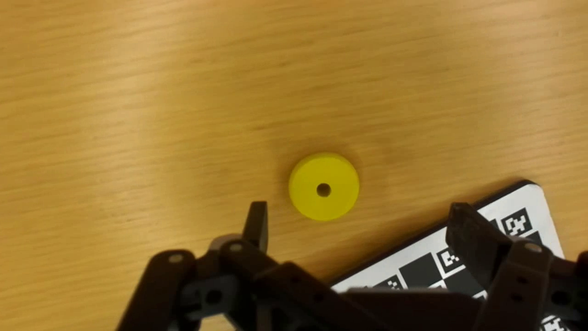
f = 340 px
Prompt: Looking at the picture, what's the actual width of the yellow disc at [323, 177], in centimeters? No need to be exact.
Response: 4 centimeters

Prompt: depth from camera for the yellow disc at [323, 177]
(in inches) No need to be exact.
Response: 7 inches

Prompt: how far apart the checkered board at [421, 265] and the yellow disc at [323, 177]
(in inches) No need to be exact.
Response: 3 inches

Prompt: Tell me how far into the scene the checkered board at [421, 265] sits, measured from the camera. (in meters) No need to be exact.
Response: 0.19 meters

